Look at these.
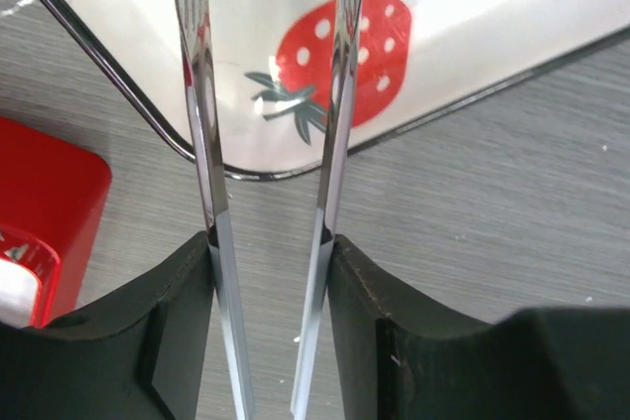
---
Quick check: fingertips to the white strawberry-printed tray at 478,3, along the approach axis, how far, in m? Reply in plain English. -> About 0.055 m.
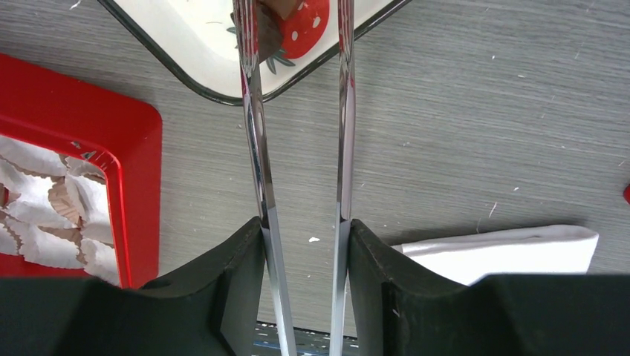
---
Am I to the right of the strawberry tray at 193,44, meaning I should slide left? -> Yes
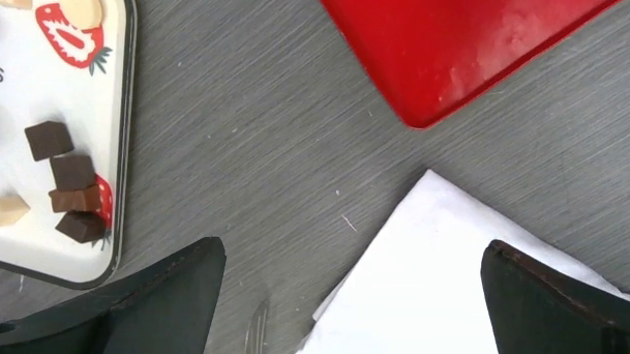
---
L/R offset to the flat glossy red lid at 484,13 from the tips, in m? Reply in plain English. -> It comes to 0.086 m right.
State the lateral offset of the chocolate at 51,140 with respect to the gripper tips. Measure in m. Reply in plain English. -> Estimate: 0.235 m left.
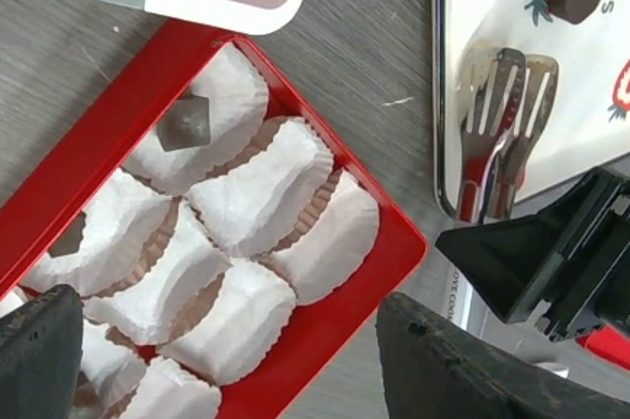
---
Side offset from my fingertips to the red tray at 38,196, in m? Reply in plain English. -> 0.094 m left, more or less.
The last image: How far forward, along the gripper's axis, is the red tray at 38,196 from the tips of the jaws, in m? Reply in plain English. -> The red tray at 38,196 is 0.124 m ahead.
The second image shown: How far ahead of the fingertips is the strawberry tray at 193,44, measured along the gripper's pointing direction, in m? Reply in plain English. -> About 0.099 m, forward only.
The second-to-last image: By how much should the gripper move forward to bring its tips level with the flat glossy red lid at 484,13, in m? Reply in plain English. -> Around 0.193 m to go.
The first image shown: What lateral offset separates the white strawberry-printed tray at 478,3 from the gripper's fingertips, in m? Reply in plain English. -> Looks like 0.070 m right.
